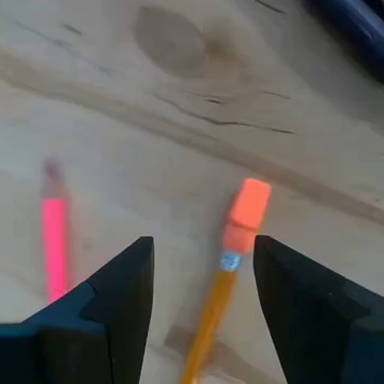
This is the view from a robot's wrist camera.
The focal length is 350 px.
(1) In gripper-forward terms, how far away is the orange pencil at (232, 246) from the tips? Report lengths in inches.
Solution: 0.5 in
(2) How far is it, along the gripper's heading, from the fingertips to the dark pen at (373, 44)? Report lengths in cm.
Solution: 0.6 cm
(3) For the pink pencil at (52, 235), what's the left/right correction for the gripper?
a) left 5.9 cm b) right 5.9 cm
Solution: a)
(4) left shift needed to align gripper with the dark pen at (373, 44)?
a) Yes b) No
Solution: b)
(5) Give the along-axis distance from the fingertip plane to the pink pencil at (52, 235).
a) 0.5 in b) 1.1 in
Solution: b)
